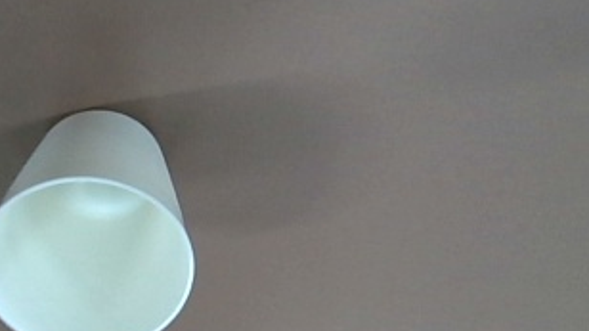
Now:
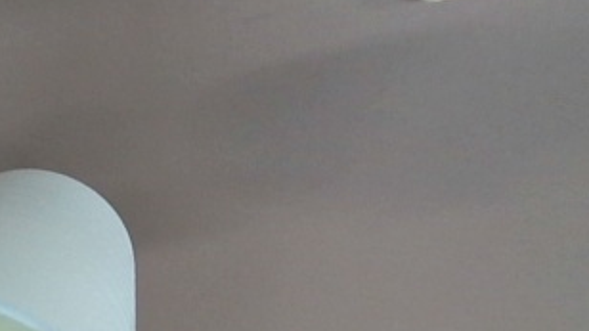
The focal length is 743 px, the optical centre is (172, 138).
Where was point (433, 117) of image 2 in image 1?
[418, 95]
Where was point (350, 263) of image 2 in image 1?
[336, 226]
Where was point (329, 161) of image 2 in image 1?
[320, 134]
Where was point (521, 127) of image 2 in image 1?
[498, 106]
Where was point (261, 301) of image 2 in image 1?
[252, 259]
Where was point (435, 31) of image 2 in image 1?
[423, 16]
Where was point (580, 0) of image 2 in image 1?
out of view
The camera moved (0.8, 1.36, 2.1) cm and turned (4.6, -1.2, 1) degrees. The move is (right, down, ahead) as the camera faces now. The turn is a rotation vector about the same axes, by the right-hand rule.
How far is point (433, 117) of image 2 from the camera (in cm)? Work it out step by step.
Same point in image 1: (418, 95)
Lens distortion: small
Corrected for the turn = (418, 95) rotated by (-4.6, 1.2, -1) degrees = (435, 150)
Shift in y = 150 - 117 = 33 px
Pixels from centre = 150 - 138 = 12 px
Depth = (focal length · move down - pixels from centre · move ahead) / shift = (743 · 1.36 - 12 · 2.1) / 33 = (1010.48 - 25.2) / 33 = 985.28 / 33 = 29.9 cm
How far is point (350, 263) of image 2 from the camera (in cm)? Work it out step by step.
Same point in image 1: (336, 226)
Lens distortion: small
Corrected for the turn = (336, 226) rotated by (-4.6, 1.2, -1) degrees = (357, 285)
Shift in y = 285 - 263 = 22 px
Pixels from centre = 285 - 138 = 147 px
Depth = (focal length · move down - pixels from centre · move ahead) / shift = (743 · 1.36 - 147 · 2.1) / 22 = (1010.48 - 308.7) / 22 = 701.78 / 22 = 31.9 cm
